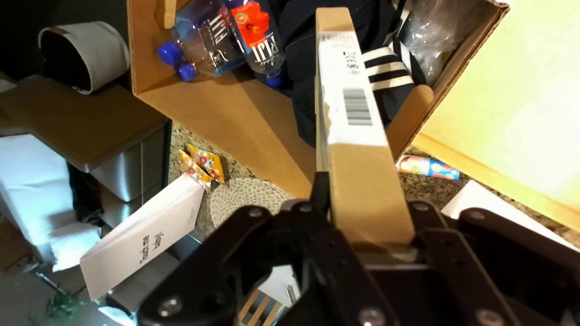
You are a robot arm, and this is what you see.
> Along the viewing direction, how far away is the point at 60,256? Roughly is fine. Tell me briefly.
2.6 m, roughly.
> Along the viewing direction, how far away is the point at 112,208? Roughly is fine. Tell me briefly.
2.5 m, roughly.
> Along the viewing direction, how far away is the point at 6,187? Roughly is fine. Tell me briefly.
2.1 m, roughly.
